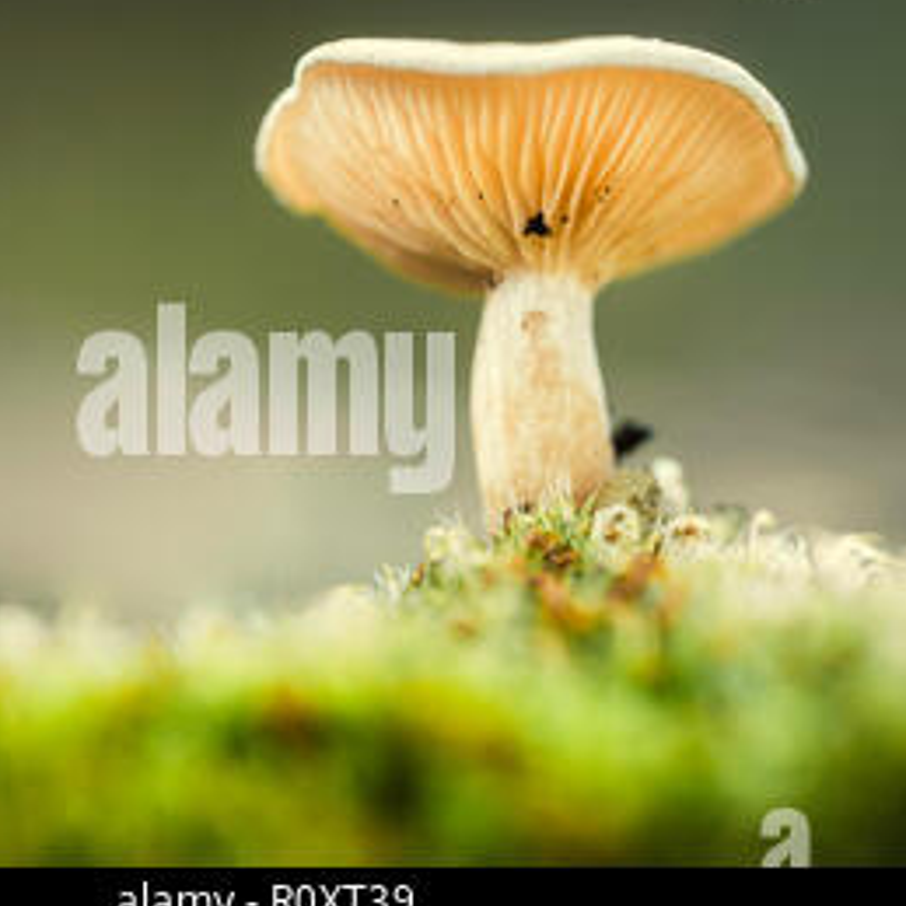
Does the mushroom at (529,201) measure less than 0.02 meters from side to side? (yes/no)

No

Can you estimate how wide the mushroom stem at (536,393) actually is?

0.010 meters

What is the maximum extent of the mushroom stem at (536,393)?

0.018 meters

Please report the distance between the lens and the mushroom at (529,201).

0.104 meters

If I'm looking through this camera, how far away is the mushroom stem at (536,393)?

0.106 meters

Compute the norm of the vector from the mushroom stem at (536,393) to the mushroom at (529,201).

0.015 meters

